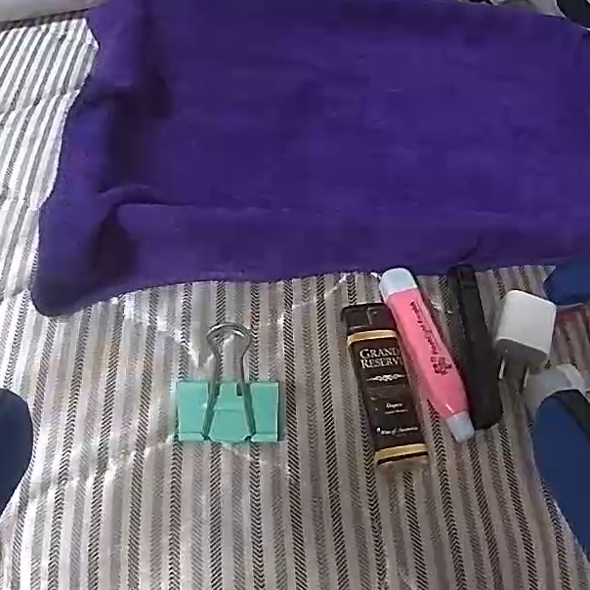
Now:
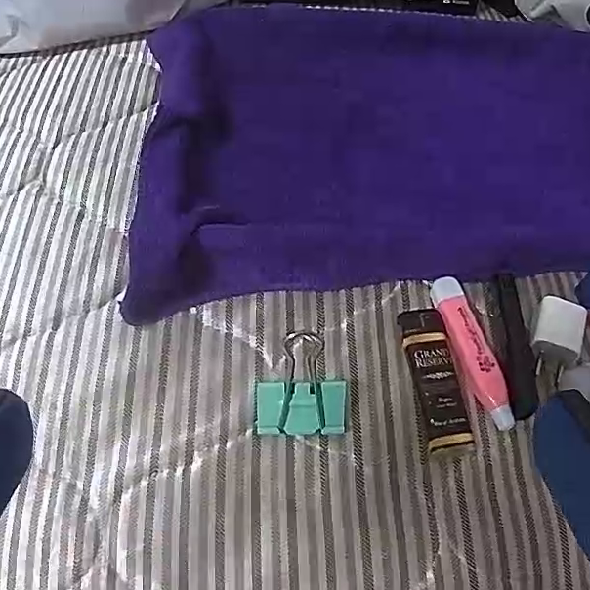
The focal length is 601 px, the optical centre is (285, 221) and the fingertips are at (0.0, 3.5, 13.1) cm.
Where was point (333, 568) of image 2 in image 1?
out of view
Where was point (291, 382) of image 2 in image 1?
[216, 383]
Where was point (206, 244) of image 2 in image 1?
[131, 228]
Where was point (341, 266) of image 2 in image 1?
[282, 255]
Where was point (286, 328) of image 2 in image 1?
[215, 322]
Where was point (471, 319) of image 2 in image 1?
[425, 316]
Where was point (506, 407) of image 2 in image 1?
[464, 415]
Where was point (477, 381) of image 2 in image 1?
[431, 385]
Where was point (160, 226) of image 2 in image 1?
[78, 205]
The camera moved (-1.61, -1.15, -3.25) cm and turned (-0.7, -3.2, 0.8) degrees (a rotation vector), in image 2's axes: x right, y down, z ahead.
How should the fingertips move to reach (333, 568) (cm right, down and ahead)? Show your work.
In image 1: out of view, so can't triangulate
Depth by eye ~ 22.9 cm
Right of the camera ~ 2.1 cm
Down from the camera ~ 15.1 cm
Offset = (right, down, depth) - fingertips = (2.1, 15.1, 22.9) - (0.0, 3.5, 13.1) = (2.1, 11.6, 9.8) cm
Is that point where the fingertips would close? no
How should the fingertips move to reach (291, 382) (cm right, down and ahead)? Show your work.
In image 1: (216, 383)
Lens distortion: small
Corrected for the turn = (216, 383) rotated by (0.7, 3.2, -0.8) degrees = (252, 375)
Disparity in x = 252 - 291 = -39 px
Pixels from centre = 252 - 285 = -33 px
Depth = (focal length * move right - pixels from centre * move ahead) / disparity = (601 * (-1.61) - (-33) * (-3.25)) / (-39) = (-967.61 - 107.25) / (-39) = -1074.86 / (-39) = 27.6 cm
Right of the camera ~ 0.3 cm
Down from the camera ~ 7.6 cm
Offset = (right, down, depth) - fingertips = (0.3, 7.6, 27.6) - (0.0, 3.5, 13.1) = (0.3, 4.1, 14.5) cm
Is that point where the fingertips would close? no
